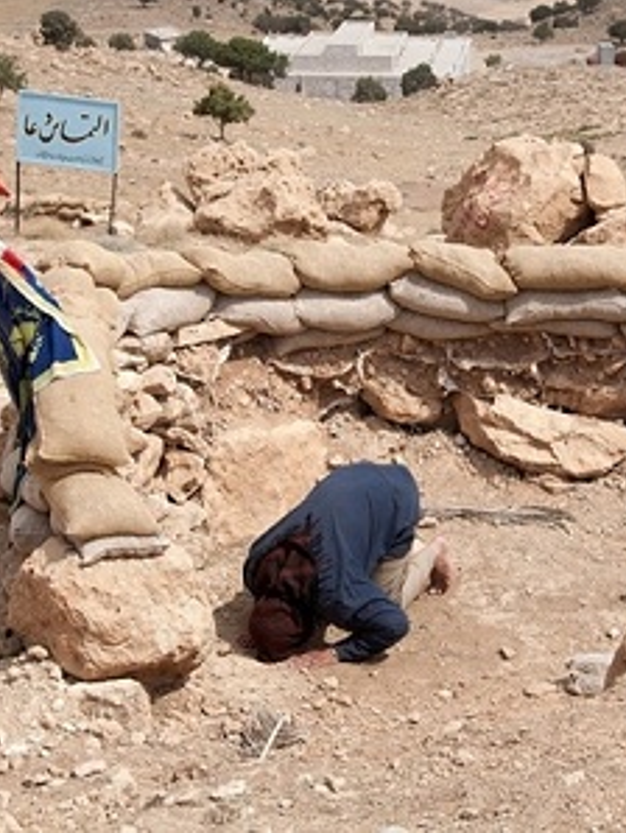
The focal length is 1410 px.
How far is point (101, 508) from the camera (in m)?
4.824
